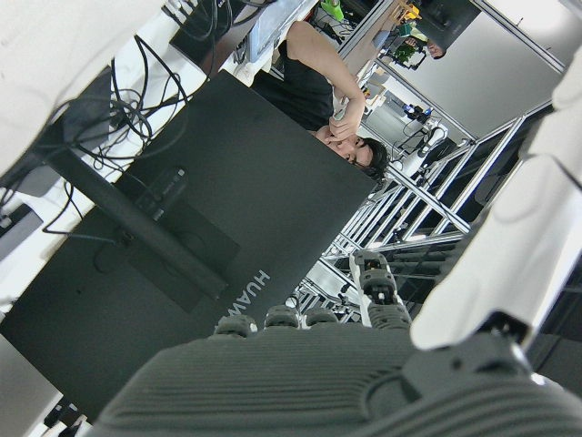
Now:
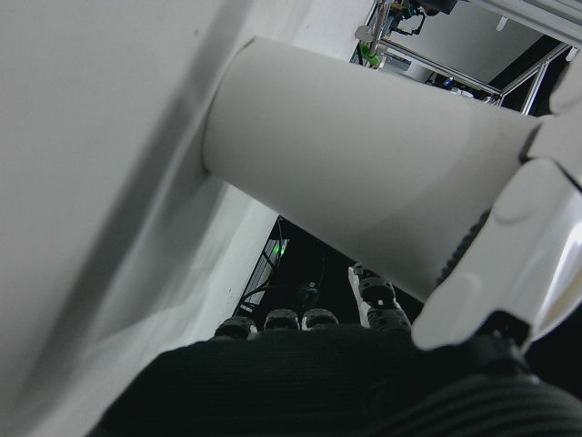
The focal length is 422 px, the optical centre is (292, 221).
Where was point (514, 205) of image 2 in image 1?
moved
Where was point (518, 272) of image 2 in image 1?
moved
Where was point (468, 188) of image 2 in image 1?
out of view
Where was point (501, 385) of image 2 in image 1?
on the gripper
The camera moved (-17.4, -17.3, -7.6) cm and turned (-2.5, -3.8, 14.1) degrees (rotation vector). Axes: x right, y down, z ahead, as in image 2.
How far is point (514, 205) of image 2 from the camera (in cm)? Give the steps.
In image 1: it moved, so can't triangulate
Depth by eye ≈ 7.9 cm
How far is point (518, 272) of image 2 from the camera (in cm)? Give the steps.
In image 1: it moved, so can't triangulate
Depth by eye ≈ 7.4 cm
